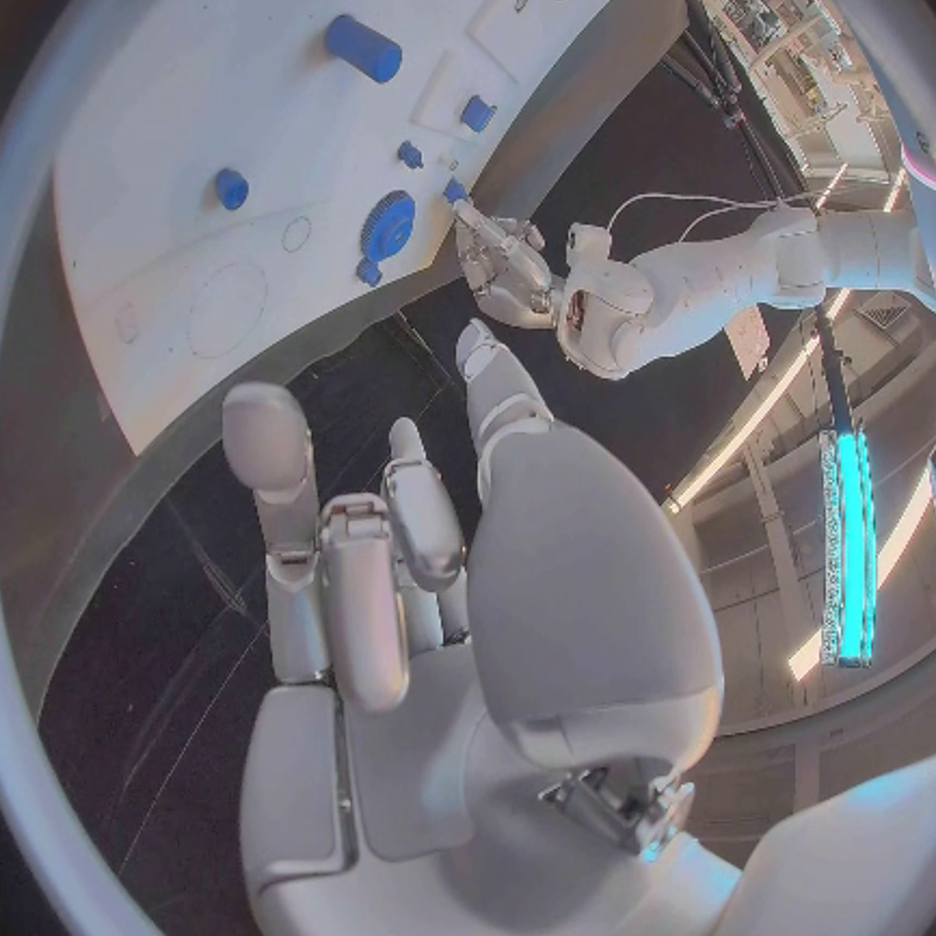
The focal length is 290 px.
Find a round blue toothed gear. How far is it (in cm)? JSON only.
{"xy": [390, 225], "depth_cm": 21.4}
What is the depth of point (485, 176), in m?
0.311
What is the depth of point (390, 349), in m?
0.826
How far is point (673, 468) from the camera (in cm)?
105.5
